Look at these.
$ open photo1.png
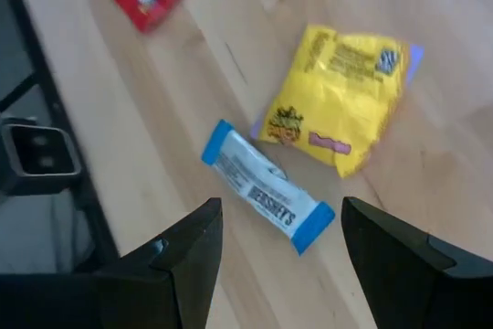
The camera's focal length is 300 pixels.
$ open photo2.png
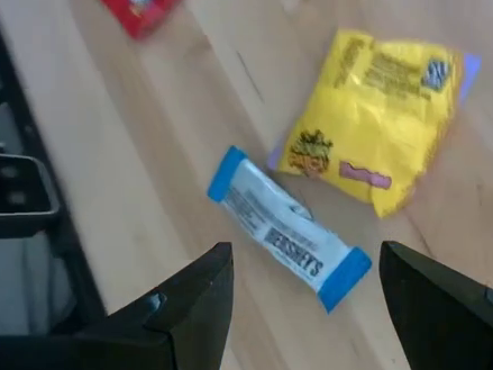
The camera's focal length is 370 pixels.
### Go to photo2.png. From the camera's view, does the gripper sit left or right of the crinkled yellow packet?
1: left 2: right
1

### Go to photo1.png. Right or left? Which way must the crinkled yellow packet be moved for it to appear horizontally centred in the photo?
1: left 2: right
1

